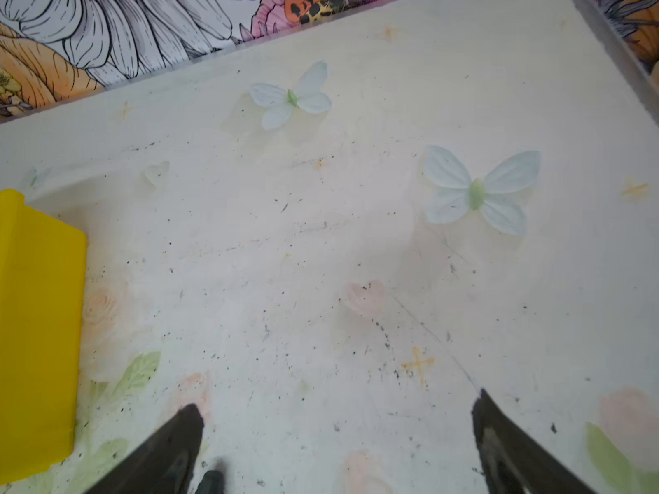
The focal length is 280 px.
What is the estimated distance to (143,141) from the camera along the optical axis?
0.380 metres

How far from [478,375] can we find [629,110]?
27.4 centimetres

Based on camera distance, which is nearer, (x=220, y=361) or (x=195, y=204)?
(x=220, y=361)

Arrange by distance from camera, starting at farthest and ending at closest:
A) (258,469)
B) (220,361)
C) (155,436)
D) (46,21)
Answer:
1. (46,21)
2. (220,361)
3. (258,469)
4. (155,436)

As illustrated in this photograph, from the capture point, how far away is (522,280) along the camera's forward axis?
22.2cm

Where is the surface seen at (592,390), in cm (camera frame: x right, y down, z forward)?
(18.7, 9.5, 18.6)

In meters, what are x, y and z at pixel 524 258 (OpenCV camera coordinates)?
(0.164, 0.009, 0.228)

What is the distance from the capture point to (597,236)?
0.222 meters

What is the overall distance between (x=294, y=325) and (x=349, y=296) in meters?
0.056

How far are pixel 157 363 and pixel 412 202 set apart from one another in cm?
28.1

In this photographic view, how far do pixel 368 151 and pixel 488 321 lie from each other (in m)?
0.193

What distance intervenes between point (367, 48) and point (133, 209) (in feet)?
1.117

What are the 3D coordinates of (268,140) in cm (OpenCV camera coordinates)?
(-7.2, -11.7, 33.6)

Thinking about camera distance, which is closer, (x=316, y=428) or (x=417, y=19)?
(x=316, y=428)

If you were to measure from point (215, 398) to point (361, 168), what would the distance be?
0.246 meters

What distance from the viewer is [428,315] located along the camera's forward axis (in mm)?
228

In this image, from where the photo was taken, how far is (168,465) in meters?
0.076

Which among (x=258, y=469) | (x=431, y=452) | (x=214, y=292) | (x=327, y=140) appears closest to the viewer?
(x=431, y=452)

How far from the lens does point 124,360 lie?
10.64 inches

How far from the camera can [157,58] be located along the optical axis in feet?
1.467

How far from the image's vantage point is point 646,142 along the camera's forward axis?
0.241 m

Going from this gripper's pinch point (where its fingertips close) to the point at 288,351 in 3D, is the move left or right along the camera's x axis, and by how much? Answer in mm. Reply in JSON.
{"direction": "left", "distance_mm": 38}

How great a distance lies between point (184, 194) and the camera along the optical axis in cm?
33.2

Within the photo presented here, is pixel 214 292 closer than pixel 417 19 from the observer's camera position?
Yes

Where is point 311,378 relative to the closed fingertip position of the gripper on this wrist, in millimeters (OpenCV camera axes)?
(-17, 49, 137)

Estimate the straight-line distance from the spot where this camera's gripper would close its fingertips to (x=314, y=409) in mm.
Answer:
146

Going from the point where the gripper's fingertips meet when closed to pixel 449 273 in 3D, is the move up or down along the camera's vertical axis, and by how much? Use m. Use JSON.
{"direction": "up", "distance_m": 0.032}
